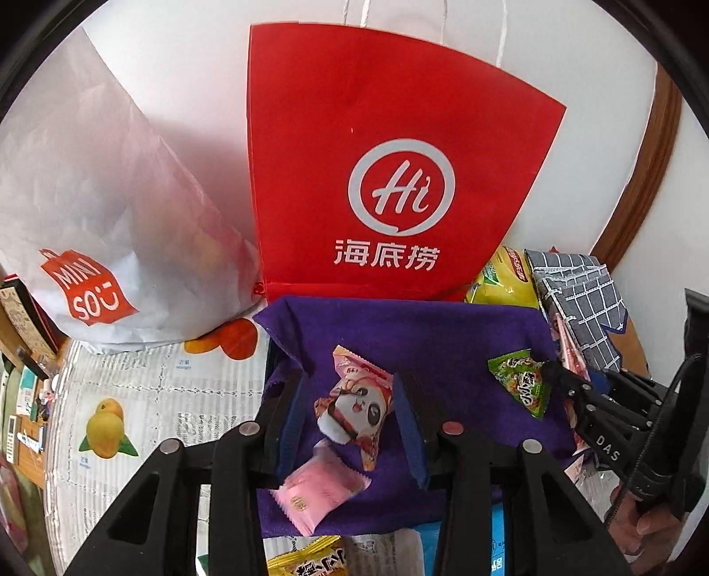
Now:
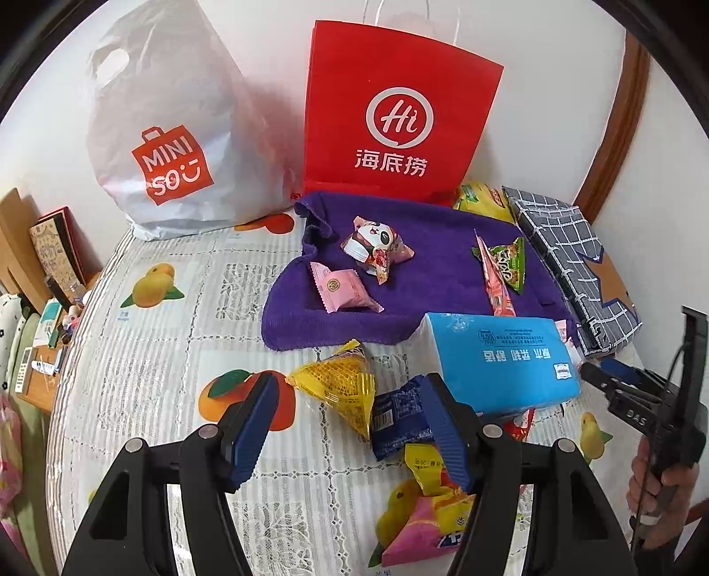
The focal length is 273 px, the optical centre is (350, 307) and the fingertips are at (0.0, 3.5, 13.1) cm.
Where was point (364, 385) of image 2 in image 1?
out of view
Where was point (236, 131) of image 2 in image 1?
[143, 246]
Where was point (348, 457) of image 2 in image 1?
out of view
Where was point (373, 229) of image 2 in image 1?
[358, 403]
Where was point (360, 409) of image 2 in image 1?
out of view
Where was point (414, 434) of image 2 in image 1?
out of view
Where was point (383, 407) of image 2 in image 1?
out of view
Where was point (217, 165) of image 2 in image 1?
[133, 294]
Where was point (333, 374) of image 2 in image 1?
out of view
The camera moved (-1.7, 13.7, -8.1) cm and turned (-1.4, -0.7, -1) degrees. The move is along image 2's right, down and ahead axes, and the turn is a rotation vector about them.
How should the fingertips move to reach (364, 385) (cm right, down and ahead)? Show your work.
Same point in image 1: out of view, so can't triangulate
Depth ≈ 16.6 cm
Right of the camera = (x - centre x) × depth / focal length = (364 - 350) × 16.6 / 273 = 0.9 cm
Down from the camera = (y - centre y) × depth / focal length = (385 - 307) × 16.6 / 273 = 4.7 cm
Offset = (right, down, depth) - fingertips = (0.9, 4.7, 16.6) - (0.0, 3.5, 13.1) = (0.9, 1.2, 3.5) cm
Is that point where the fingertips would close? no
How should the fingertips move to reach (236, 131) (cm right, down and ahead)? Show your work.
Same point in image 1: (143, 246)
Lens distortion: too large to triangulate
Depth ≈ 22.4 cm
Right of the camera ≈ -12.0 cm
Down from the camera ≈ -18.5 cm
Offset = (right, down, depth) - fingertips = (-12.0, -18.5, 22.4) - (0.0, 3.5, 13.1) = (-12.0, -22.0, 9.3) cm
Is that point where the fingertips would close? no
